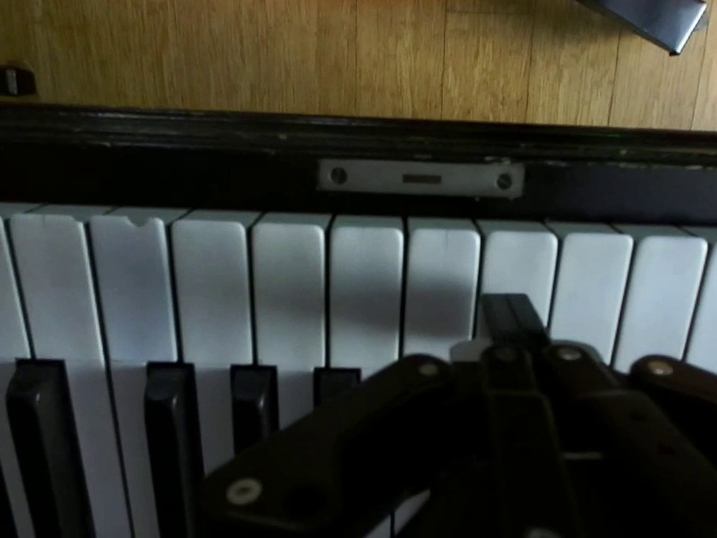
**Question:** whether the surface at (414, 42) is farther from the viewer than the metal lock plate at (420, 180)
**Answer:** yes

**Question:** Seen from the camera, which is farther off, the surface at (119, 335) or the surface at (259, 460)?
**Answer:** the surface at (119, 335)

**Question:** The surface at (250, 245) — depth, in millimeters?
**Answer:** 170 mm

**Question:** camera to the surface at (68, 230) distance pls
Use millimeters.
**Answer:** 169 mm

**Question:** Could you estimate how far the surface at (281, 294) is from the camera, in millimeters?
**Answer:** 173 mm

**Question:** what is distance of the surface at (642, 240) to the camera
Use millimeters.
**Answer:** 162 mm

